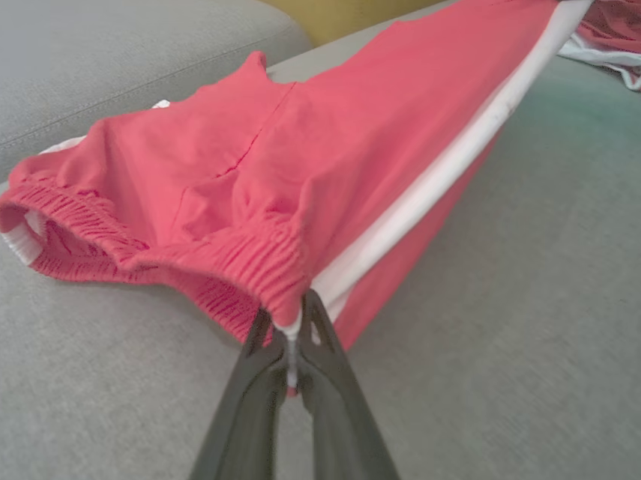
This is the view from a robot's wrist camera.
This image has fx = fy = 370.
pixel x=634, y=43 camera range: 0.320 metres
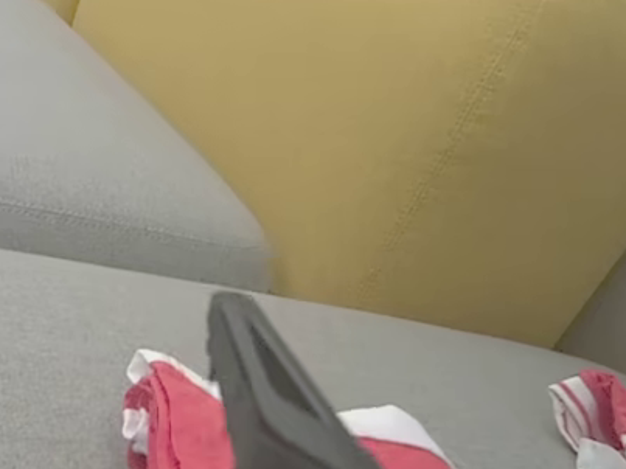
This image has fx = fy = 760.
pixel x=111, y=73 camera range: 1.110 metres
